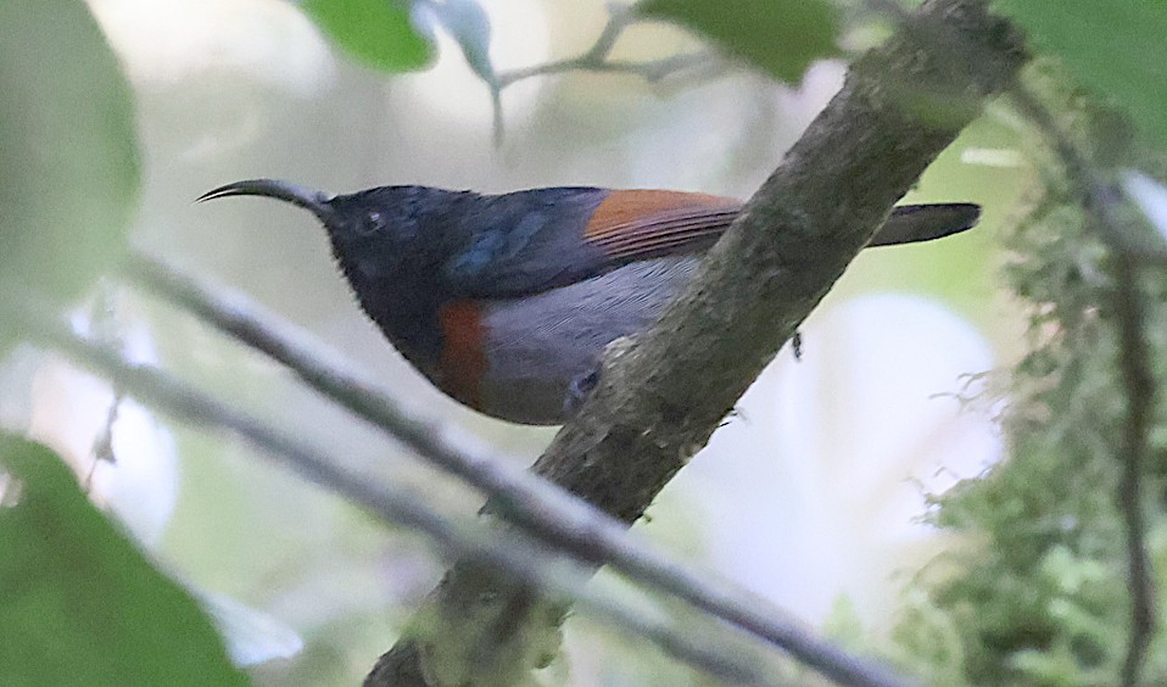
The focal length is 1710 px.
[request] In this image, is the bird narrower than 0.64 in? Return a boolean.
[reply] False
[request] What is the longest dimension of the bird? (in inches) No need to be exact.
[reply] ~5 in.
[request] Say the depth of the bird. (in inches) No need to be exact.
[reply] ~10 in.
